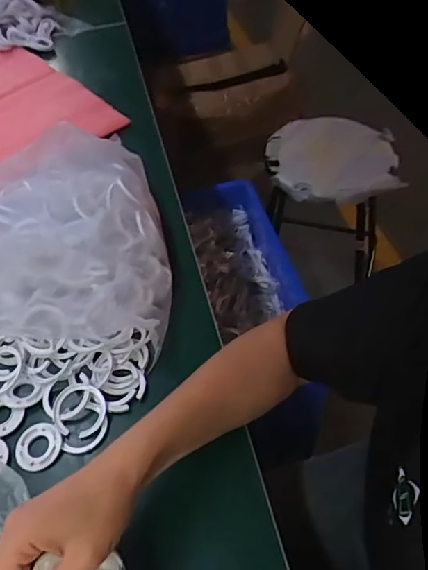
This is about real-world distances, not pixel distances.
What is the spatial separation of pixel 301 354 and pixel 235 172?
3.830 feet

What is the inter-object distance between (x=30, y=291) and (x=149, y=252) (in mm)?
137

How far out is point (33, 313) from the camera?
1.621 ft

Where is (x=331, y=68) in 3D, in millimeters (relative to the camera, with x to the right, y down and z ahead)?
(241, -444, 990)

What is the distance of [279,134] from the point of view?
1095mm

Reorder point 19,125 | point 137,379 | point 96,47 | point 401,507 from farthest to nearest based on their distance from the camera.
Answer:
point 96,47 > point 19,125 > point 137,379 > point 401,507

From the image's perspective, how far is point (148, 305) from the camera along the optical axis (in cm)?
52.1

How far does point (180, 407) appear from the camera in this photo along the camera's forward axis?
39.3cm

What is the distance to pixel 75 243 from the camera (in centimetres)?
54.1

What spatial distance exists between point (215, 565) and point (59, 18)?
105.5 cm

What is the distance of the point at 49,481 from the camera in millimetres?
438

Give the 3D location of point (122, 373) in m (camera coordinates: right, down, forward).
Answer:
(-0.095, 0.092, 0.495)

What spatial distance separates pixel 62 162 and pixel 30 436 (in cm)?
33.5

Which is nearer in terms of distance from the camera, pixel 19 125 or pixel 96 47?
pixel 19 125

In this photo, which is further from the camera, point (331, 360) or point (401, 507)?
point (331, 360)

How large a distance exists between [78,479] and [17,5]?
1004 millimetres

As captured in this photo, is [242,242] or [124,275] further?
[242,242]

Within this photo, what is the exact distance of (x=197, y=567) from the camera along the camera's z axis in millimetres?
390

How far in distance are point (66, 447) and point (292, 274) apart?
0.602 metres

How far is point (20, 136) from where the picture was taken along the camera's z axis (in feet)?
2.635

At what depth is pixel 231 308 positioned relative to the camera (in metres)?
0.915

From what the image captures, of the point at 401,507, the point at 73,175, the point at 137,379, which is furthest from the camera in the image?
the point at 73,175

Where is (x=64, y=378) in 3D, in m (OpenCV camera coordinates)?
(-0.156, 0.098, 0.499)
